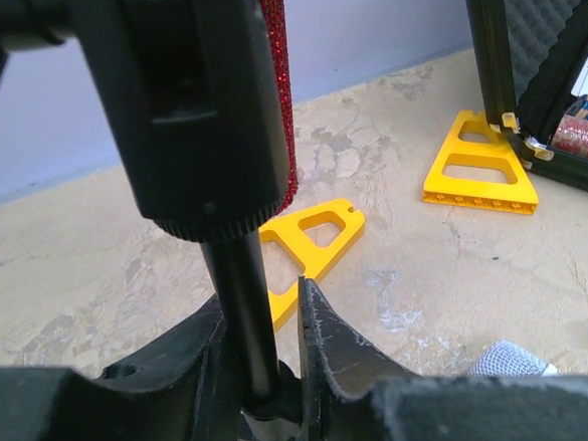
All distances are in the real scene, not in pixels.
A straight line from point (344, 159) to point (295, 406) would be 33.9 cm long.
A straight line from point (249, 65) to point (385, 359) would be 5.9 cm long.
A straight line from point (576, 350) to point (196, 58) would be 33.2 cm long.
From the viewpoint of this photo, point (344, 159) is 43.8 cm away.
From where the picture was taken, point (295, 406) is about 12.2 cm away.
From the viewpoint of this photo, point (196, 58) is 6.2 cm away.
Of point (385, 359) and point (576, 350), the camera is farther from point (576, 350).
